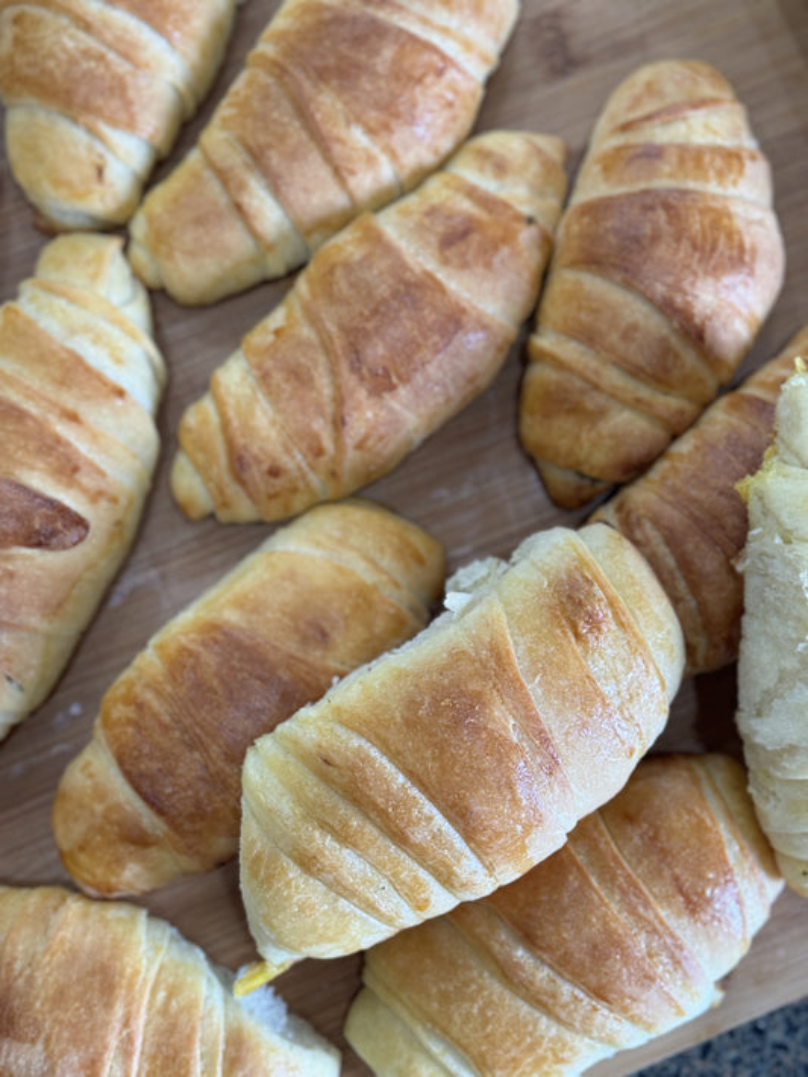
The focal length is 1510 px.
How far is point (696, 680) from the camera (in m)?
0.370
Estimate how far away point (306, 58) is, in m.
0.366
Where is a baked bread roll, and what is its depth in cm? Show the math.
Pixel: (457, 749)
Edges: (250, 924), (654, 582)
Size in the image = √((654 − 250)² + (924 − 582)²) = 529 px
True size ≈ 11.0 cm
Depth = focal length × true size / size in the image = 1510 × 11.0 / 529 = 31.4 cm
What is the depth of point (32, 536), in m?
0.353
